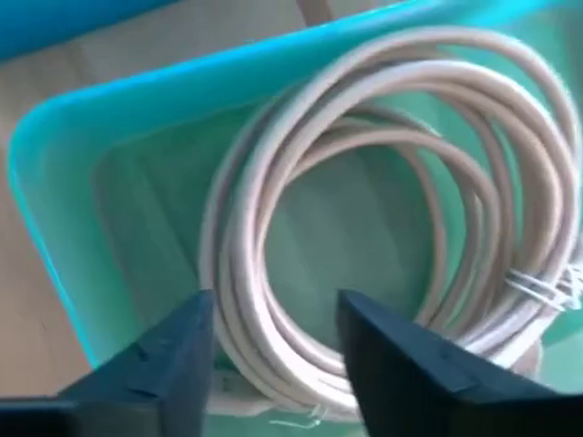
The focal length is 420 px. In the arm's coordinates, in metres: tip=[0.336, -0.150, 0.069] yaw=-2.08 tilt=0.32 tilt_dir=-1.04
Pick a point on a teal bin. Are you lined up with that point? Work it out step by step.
Teal bin: at (120, 147)
Spot straight below the gripper: (260, 283)
Gap right in the image ≈ -0.049 m
Gap up in the image ≈ 0.048 m
Image right, in the arm's axes = (cos(yaw), sin(yaw)) = (cos(-2.08), sin(-2.08)) = (-0.487, -0.873)
Image up, in the arm's axes = (-sin(yaw), cos(yaw)) = (0.873, -0.487)
Move = gap right × image right + gap up × image up = -0.049 × (-0.487, -0.873) + 0.048 × (0.873, -0.487) = (0.066, 0.019) m
New position = tip + move = (0.336, -0.150) + (0.066, 0.019) = (0.402, -0.131) m
Distance to move = √(0.066² + 0.019²) = 0.069 m
Lined up (within 0.02 m)? 0.069 ≥ 0.02, so no
